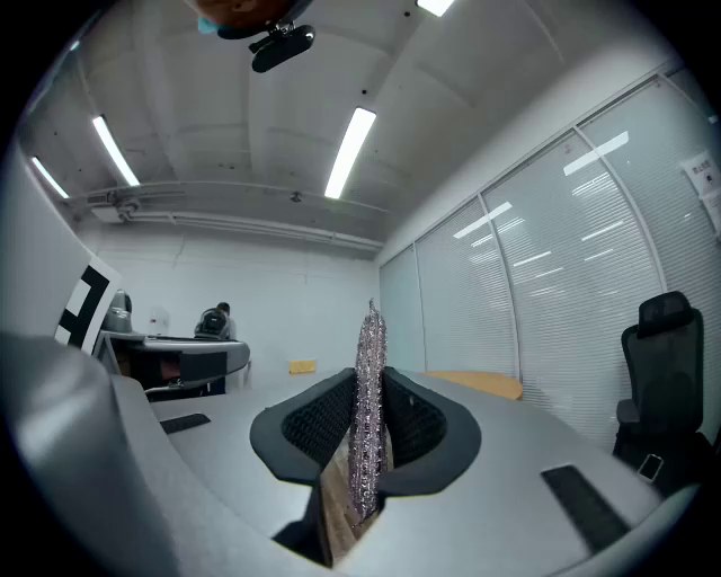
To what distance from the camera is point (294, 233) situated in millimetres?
2566

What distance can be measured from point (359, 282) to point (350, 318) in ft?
2.336

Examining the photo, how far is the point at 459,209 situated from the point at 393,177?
1.490m

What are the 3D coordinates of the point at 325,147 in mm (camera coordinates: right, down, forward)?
(-619, -2043, 2022)

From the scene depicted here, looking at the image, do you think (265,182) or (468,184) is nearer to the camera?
(468,184)

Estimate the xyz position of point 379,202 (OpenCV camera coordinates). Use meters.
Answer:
(0.220, -1.634, 3.056)

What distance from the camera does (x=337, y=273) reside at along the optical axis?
3.112 metres

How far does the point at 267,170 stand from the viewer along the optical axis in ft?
7.470

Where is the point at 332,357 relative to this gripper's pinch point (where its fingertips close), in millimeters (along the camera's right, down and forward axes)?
(-567, 1111, 2558)

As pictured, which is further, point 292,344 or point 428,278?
point 292,344

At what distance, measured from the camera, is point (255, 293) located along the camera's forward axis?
2.469 meters

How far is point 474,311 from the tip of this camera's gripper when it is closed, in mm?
1586

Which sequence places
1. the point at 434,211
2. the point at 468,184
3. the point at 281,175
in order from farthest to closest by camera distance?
the point at 281,175, the point at 434,211, the point at 468,184

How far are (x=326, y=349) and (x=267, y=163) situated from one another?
10.510ft

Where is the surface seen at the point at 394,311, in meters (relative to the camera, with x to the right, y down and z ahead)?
(0.421, 0.372, 2.587)

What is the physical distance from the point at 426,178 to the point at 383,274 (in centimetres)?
170.1

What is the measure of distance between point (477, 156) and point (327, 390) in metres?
2.167

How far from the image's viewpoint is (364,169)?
94.60 inches

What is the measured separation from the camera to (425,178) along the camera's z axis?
6.778 feet

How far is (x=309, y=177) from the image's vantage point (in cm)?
250.7

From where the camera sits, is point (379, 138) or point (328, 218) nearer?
point (379, 138)

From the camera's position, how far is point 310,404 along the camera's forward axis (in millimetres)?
63

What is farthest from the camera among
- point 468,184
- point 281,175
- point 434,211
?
point 281,175

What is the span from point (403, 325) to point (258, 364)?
2261mm

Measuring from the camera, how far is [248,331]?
2273mm

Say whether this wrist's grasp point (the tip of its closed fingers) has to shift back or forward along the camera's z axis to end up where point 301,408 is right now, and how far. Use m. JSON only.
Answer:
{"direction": "back", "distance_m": 0.047}

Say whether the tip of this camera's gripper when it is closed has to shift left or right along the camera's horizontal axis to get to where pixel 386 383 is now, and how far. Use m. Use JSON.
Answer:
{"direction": "right", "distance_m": 0.019}
